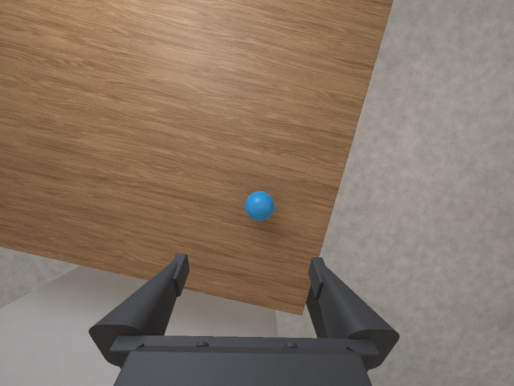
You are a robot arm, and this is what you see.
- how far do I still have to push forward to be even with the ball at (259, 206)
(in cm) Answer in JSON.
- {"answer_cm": 26}
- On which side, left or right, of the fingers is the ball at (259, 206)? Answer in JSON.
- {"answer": "right"}
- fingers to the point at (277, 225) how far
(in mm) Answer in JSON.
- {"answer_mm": 366}
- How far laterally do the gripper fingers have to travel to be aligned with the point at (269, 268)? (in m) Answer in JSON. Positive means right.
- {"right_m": 0.04}
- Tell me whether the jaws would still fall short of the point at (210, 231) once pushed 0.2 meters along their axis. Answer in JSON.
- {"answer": true}
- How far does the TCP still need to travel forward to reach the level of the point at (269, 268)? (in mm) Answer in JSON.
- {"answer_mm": 264}
